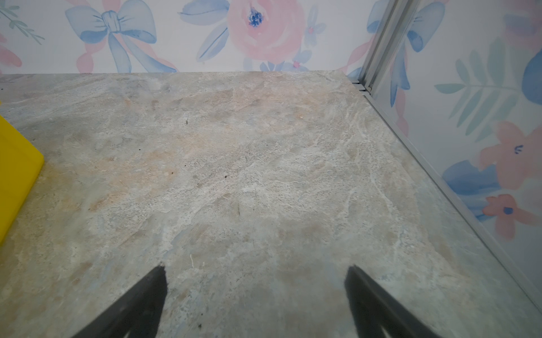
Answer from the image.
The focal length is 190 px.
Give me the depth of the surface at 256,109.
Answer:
30.9 centimeters from the camera.
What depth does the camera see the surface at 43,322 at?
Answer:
Approximately 13.6 centimeters.
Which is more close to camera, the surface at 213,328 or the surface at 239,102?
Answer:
The nearer one is the surface at 213,328.
